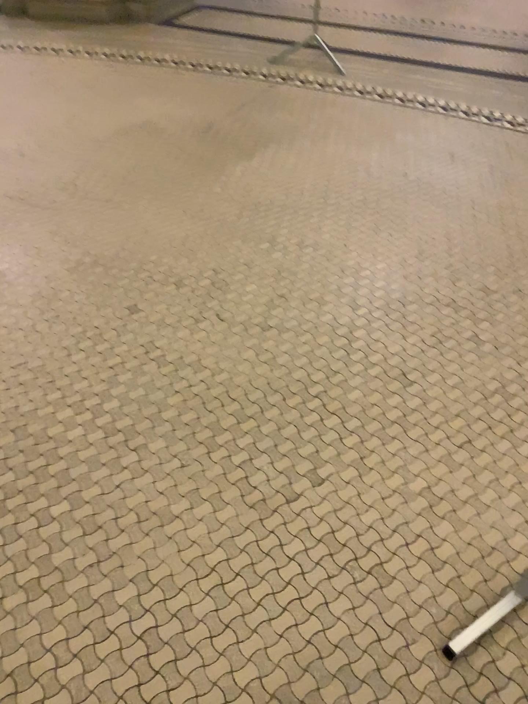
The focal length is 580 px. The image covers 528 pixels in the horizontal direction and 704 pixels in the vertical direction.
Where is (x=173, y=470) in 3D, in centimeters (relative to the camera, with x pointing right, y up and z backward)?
(-23, -32, -148)

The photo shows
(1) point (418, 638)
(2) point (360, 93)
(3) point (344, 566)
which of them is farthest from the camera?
(2) point (360, 93)

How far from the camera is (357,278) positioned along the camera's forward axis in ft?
6.91

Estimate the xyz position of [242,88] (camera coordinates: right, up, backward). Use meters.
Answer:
(-0.13, 1.56, -3.56)

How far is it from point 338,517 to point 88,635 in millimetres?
597

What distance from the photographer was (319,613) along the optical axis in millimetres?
1216

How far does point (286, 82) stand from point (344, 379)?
8.46 ft

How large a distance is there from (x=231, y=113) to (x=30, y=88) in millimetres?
1247

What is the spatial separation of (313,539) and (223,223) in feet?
4.66

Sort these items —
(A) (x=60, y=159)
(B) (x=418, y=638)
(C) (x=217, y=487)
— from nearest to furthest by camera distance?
(B) (x=418, y=638) → (C) (x=217, y=487) → (A) (x=60, y=159)

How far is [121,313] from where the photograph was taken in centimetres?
193

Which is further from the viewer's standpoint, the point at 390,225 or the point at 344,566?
the point at 390,225

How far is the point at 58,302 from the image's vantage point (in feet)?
6.46

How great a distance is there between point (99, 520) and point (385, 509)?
2.23 feet

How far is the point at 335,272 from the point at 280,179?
0.75m

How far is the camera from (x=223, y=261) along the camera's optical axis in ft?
7.12

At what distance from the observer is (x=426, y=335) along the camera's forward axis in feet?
6.15

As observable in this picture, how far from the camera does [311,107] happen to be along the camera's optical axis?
10.9 feet

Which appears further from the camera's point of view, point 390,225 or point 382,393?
point 390,225

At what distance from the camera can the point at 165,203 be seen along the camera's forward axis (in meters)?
2.47

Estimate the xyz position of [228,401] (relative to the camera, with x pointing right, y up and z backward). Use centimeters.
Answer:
(-10, -16, -165)

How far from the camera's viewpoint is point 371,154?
9.44 feet

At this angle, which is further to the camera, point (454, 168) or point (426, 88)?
point (426, 88)
